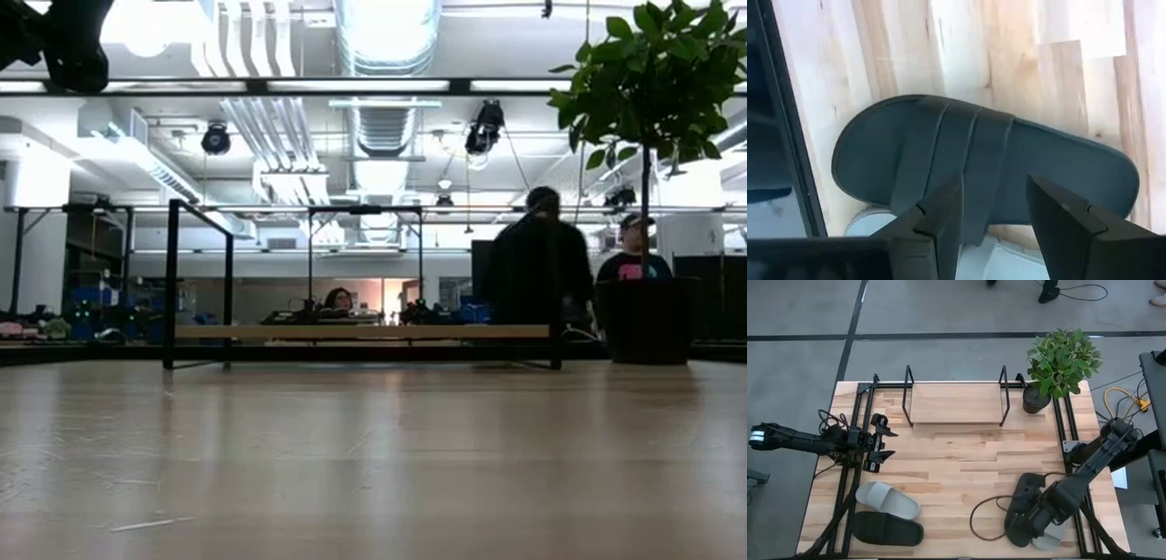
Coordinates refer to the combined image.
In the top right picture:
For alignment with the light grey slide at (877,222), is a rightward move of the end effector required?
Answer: no
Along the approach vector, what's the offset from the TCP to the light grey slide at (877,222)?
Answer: approximately 97 millimetres
